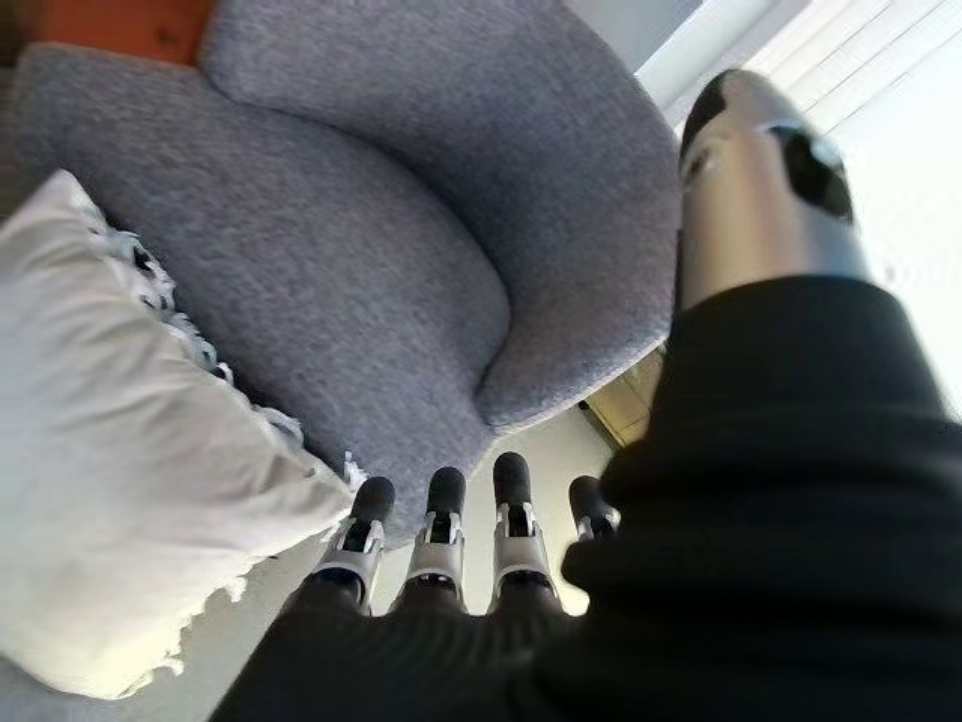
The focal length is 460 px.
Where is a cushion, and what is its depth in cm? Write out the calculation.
Location: (349, 297)
Endpoints: (107, 54), (487, 445)
Size in the image = sqrt((487 - 107)^2 + (445 - 54)^2) = 545 px
Physical size: about 57.0 cm
Distance from the camera = focal length * physical size / size in the image = 460 * 57.0 / 545 = 48.1 cm
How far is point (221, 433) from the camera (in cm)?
37.8
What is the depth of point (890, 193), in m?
1.293
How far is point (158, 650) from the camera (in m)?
0.454
